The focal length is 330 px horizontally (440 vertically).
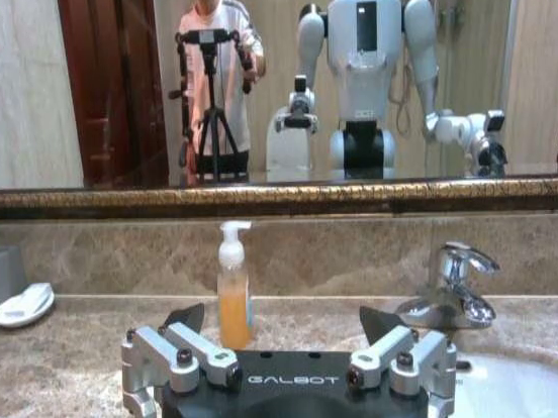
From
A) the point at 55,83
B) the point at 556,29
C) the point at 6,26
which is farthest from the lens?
the point at 556,29

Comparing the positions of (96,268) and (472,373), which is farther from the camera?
(96,268)

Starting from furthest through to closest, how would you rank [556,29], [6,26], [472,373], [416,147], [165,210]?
[416,147] > [556,29] > [6,26] > [165,210] > [472,373]

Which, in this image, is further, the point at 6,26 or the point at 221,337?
the point at 6,26

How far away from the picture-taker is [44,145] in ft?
3.708

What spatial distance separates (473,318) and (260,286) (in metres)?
0.384

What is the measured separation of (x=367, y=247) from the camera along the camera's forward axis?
0.667m

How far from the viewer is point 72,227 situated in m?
0.690

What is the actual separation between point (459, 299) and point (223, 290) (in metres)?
0.381

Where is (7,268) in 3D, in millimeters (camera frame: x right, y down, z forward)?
(-583, 95, 678)

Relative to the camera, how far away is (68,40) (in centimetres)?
122.5

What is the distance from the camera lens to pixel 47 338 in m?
0.601

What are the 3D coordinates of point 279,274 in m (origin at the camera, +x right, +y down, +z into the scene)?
(-0.001, 0.102, 0.688)

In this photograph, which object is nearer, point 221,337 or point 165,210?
point 221,337

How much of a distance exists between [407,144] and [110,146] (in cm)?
242.9

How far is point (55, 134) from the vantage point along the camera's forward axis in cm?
117.9

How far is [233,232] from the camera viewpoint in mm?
561

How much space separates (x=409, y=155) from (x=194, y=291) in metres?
2.599

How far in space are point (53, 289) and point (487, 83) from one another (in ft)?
8.049

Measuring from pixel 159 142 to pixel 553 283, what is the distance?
6.340ft

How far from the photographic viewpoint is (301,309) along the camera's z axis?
26.04 inches

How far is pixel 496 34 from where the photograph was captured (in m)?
2.086

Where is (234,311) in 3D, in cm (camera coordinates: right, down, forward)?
(-7.9, 13.2, 56.4)
